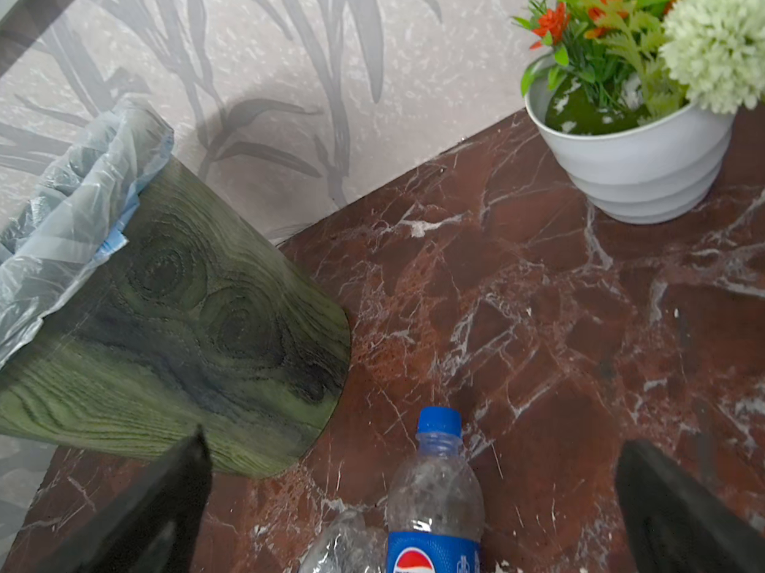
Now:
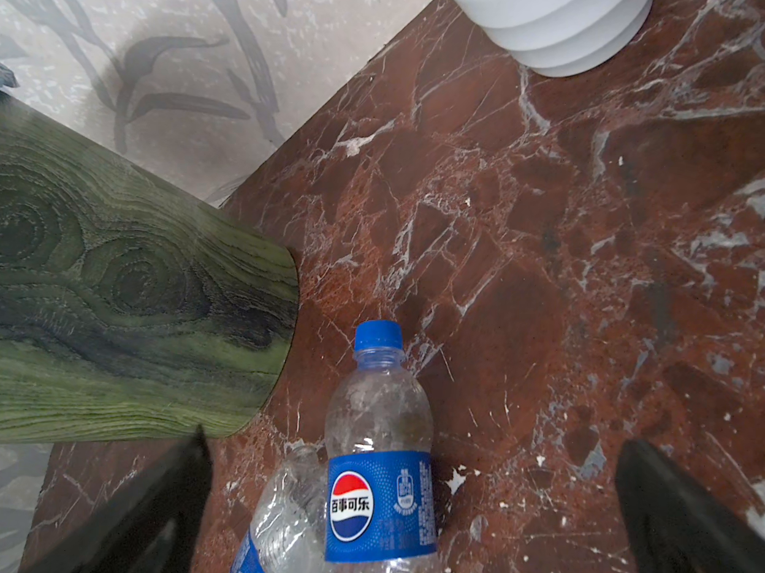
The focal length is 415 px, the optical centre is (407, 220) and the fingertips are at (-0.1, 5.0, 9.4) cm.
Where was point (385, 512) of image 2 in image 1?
out of view
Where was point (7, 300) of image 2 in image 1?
[145, 330]
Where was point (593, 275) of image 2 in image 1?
[645, 410]
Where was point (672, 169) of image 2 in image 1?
[722, 333]
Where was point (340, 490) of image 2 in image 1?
[404, 563]
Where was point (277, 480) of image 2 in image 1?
[330, 539]
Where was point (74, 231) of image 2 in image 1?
[202, 276]
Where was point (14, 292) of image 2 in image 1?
[151, 324]
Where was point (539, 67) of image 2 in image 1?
[609, 211]
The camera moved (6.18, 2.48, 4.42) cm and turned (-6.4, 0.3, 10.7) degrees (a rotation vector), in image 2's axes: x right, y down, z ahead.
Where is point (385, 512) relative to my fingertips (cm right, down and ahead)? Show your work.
Match in image 1: out of view, so can't triangulate
Depth ≈ 19.6 cm
Right of the camera ≈ -1.0 cm
Down from the camera ≈ 12.9 cm
From the fingertips = (right, down, depth) - fingertips = (-1.0, 12.9, 19.6) - (-0.1, 5.0, 9.4) = (-0.9, 7.9, 10.2) cm
Would the fingertips close on that exact spot? no
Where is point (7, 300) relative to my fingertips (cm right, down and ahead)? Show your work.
Match in image 1: (145, 330)
Lens distortion: small
Corrected for the turn = (145, 330) rotated by (6.4, -0.3, -10.7) degrees = (170, 327)
Disparity in x = 170 - 7 = 163 px
Pixels from centre = 170 - 407 = -237 px
Depth = (focal length · move right - pixels from centre · move ahead) / disparity = (415 · 6.18 - (-237) · 4.42) / 163 = (2564.7 - (-1047.54)) / 163 = 3612.24 / 163 = 22.2 cm
Right of the camera ≈ -21.4 cm
Down from the camera ≈ 4.0 cm
From the fingertips = (right, down, depth) - fingertips = (-21.4, 4.0, 22.2) - (-0.1, 5.0, 9.4) = (-21.3, -1.0, 12.8) cm
Would the fingertips close on that exact spot? no
